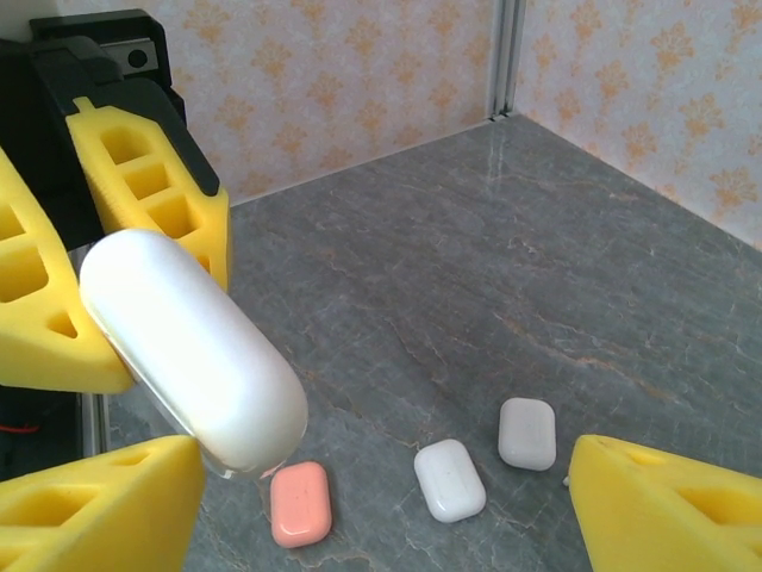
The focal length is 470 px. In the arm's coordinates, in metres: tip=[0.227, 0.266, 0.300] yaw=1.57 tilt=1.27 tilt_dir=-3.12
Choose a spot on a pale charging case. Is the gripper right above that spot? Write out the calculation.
Pale charging case: at (218, 380)
Where the gripper would land: below the image
Gap right in the image: about -0.031 m
Gap up in the image: about 0.007 m
Image right, in the arm's axes = (cos(yaw), sin(yaw)) = (cos(1.57), sin(1.57)) = (0.001, 1.000)
Image up, in the arm's axes = (-sin(yaw), cos(yaw)) = (-1.000, 0.001)
Move = gap right * image right + gap up * image up = -0.031 * (0.001, 1.000) + 0.007 * (-1.000, 0.001) = (-0.007, -0.031) m
Target = tip + move = (0.227, 0.266) + (-0.007, -0.031) = (0.220, 0.235) m
Length of the move = sqrt((-0.007)^2 + (-0.031)^2) = 0.032 m
Lined up (within 0.02 m)? 0.032 >= 0.02, so no
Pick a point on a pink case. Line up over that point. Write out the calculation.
Pink case: at (300, 499)
Where the gripper would land: below the image
Gap right in the image: about -0.084 m
Gap up in the image: about 0.100 m
Image right, in the arm's axes = (cos(yaw), sin(yaw)) = (cos(1.57), sin(1.57)) = (0.001, 1.000)
Image up, in the arm's axes = (-sin(yaw), cos(yaw)) = (-1.000, 0.001)
Move = gap right * image right + gap up * image up = -0.084 * (0.001, 1.000) + 0.100 * (-1.000, 0.001) = (-0.100, -0.084) m
Target = tip + move = (0.227, 0.266) + (-0.100, -0.084) = (0.127, 0.182) m
Length of the move = sqrt((-0.100)^2 + (-0.084)^2) = 0.131 m
Lined up already (within 0.02 m)? 0.131 >= 0.02, so no
